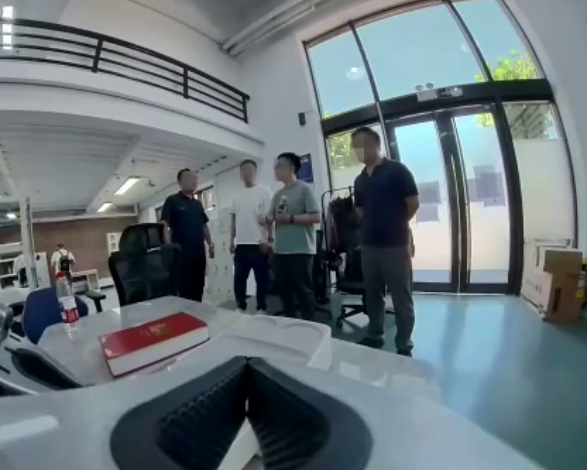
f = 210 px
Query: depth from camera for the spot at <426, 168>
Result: about 271 cm
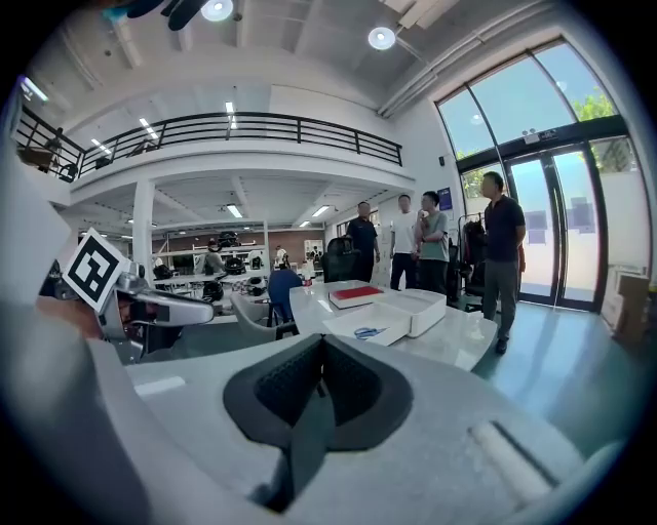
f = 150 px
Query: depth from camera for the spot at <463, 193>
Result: about 233 cm
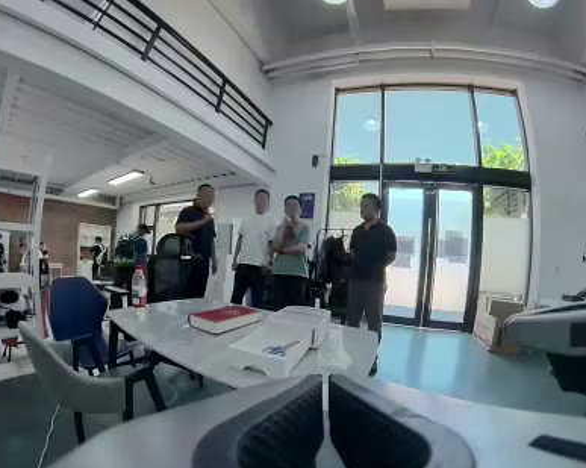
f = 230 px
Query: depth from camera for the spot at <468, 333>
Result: about 270 cm
